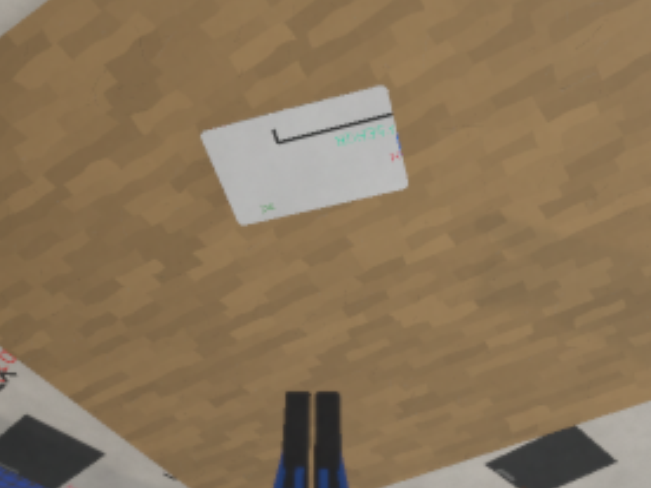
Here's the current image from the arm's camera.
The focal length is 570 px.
* **front-most of the spot at pixel <220, 269>, the spot at pixel <71, 152>:** the spot at pixel <71, 152>
* **depth at the card at <307, 156>:** 10.4 inches
* **lens-to-spot at pixel <329, 241> distance:** 11.6 inches
* **the spot at pixel <430, 57> camera depth:** 9.3 inches
* **estimated depth of the spot at pixel <498, 64>:** 9.4 inches
* **the spot at pixel <225, 15> distance to camera:** 8.8 inches
